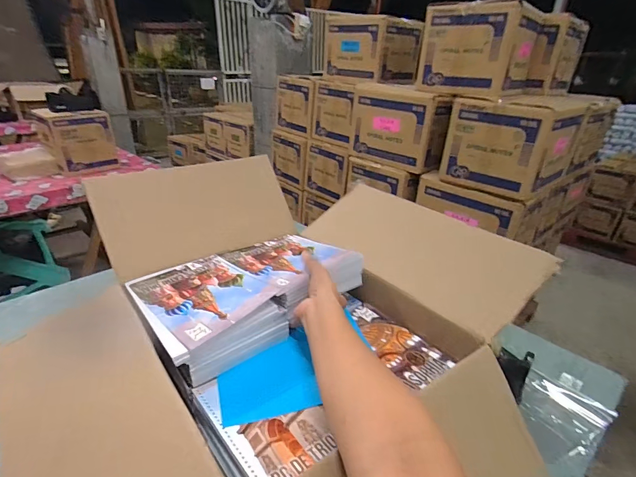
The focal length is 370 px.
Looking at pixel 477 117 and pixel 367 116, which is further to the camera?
pixel 367 116

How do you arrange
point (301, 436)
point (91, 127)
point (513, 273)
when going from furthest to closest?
point (91, 127) → point (513, 273) → point (301, 436)

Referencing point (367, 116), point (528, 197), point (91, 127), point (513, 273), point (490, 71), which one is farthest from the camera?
point (91, 127)

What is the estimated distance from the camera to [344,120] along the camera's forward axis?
6.671 feet

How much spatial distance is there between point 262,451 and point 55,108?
7.619ft

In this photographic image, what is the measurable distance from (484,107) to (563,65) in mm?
897

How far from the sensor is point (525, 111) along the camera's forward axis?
128.5 centimetres

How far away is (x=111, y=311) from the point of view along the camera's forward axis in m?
0.495

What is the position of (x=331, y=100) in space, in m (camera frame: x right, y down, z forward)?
(0.070, -0.752, 2.093)

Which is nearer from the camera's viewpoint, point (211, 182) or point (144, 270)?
point (144, 270)

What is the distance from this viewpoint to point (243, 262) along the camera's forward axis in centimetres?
61.6

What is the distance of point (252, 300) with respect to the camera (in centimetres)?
49.0

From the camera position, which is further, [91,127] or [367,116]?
[91,127]

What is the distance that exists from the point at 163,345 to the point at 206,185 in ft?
1.022

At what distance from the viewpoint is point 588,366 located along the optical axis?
32.52 inches

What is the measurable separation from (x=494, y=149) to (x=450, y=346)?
1116mm

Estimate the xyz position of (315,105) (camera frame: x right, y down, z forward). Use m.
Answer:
(-0.021, -0.762, 2.205)

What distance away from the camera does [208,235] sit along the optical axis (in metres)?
0.651

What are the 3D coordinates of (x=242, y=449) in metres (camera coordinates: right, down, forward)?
(-0.080, 0.222, 0.368)

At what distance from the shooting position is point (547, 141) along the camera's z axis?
1274 mm

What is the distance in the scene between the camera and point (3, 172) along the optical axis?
213.8cm

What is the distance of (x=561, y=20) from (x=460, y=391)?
6.875 ft

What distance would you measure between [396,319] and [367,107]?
1.446m
